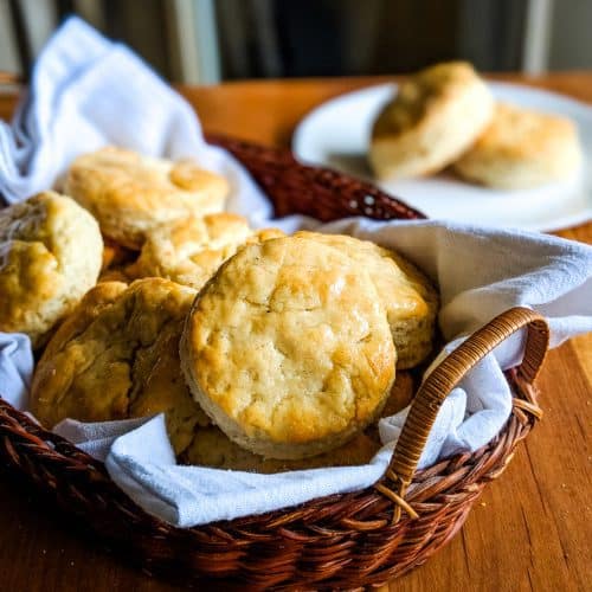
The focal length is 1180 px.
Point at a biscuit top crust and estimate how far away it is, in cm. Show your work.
Position in the image: (290, 343)
Edges: (195, 306), (390, 384)
Size in the image = sqrt((390 - 195)^2 + (384 - 306)^2) = 210 px
True size: about 6.9 cm
Depth = focal length * true size / size in the image = 1180 * 6.9 / 210 = 38.8 cm
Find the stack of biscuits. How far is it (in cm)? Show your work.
Position in the image: (469, 133)
Edges: (377, 118), (580, 154)
Size in the image = sqrt((580 - 377)^2 + (154 - 118)^2) = 206 px
True size: about 11.0 cm
Depth = focal length * true size / size in the image = 1180 * 11.0 / 206 = 63.0 cm
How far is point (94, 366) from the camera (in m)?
0.42
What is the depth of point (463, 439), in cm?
36.9
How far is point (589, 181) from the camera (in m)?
0.64
